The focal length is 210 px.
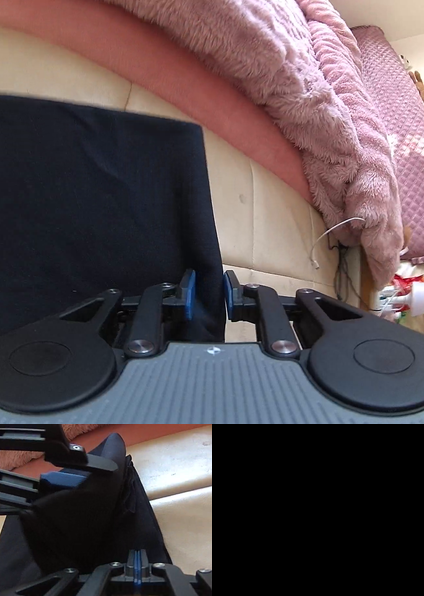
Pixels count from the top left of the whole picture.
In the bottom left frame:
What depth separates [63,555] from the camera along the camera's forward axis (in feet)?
0.51

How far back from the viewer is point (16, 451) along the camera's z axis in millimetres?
493

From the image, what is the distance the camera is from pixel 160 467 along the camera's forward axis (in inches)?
10.31

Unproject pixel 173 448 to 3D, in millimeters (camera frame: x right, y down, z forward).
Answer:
(94, -87, 276)

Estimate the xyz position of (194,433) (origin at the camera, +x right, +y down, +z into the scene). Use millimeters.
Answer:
(130, -115, 280)

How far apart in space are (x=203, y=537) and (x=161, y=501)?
67 mm

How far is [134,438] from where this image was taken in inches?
13.74

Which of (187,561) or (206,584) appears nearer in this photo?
(206,584)

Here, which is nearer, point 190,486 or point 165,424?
point 190,486

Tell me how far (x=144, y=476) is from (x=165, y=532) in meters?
0.10

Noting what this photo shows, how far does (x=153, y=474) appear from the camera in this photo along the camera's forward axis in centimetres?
25.9

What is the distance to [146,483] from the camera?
25.3 cm

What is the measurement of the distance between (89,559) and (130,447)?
23.4 centimetres

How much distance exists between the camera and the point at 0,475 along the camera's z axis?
0.583ft

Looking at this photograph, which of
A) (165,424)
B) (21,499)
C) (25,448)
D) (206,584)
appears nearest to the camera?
(206,584)

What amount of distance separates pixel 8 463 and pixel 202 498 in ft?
1.64

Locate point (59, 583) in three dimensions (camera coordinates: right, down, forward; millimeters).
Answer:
(-19, 29, 79)

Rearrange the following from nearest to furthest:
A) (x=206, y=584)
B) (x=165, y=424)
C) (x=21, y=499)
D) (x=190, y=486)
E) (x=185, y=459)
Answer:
1. (x=206, y=584)
2. (x=21, y=499)
3. (x=190, y=486)
4. (x=185, y=459)
5. (x=165, y=424)

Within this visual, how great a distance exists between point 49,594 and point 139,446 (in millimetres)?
299

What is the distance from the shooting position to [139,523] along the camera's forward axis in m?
0.17

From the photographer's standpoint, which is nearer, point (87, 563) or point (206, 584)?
point (206, 584)

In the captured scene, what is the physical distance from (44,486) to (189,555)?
138 millimetres

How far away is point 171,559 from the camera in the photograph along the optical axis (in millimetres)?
159
